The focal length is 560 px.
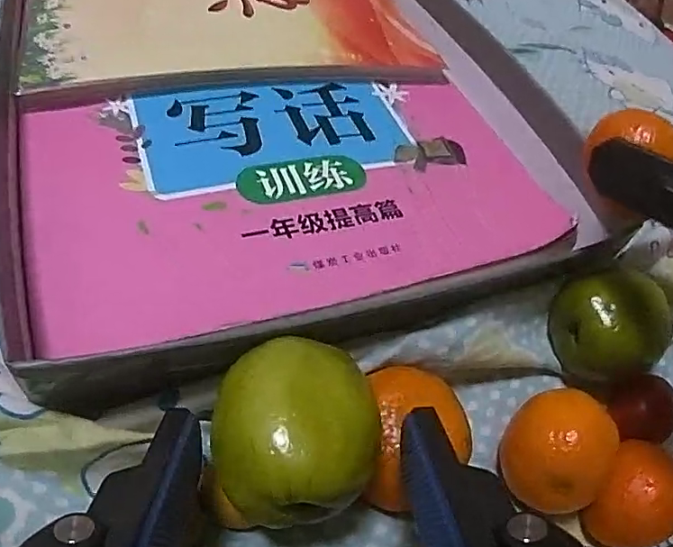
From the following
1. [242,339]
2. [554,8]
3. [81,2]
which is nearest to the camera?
[242,339]

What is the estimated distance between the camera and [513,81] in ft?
0.832

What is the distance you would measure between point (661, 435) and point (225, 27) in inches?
10.23

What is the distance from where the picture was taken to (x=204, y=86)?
8.90 inches

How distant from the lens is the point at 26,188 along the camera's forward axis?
176 mm

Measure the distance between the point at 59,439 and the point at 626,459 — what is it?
17.5 centimetres

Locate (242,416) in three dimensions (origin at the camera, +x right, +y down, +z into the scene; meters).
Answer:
(-0.019, 0.029, 0.109)

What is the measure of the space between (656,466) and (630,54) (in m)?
0.347

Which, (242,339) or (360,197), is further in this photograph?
(360,197)

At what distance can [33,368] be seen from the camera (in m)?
0.112

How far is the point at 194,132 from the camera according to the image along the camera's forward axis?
0.691 ft

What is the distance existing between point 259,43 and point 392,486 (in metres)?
0.199

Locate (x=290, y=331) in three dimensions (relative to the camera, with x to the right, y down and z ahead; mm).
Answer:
(-12, 15, 139)

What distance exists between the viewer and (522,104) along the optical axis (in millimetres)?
250

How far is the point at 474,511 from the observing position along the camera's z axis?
0.082 metres

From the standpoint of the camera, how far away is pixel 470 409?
0.173m

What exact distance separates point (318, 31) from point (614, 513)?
247mm

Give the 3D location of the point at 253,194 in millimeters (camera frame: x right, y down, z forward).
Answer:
(-30, -29, 199)

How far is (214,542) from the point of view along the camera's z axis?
0.424 feet

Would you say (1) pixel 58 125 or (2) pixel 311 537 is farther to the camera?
(1) pixel 58 125

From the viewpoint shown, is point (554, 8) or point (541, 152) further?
point (554, 8)

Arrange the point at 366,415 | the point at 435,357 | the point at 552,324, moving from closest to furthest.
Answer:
the point at 366,415, the point at 435,357, the point at 552,324

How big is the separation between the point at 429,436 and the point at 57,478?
0.098 metres
